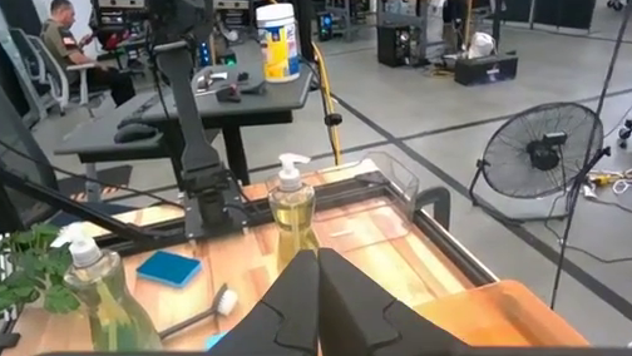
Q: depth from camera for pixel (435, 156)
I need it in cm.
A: about 294.7cm
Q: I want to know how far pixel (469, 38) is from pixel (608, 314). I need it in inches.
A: about 141.0in
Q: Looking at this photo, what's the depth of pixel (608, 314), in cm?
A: about 161.4cm
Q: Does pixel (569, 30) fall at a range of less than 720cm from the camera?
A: yes
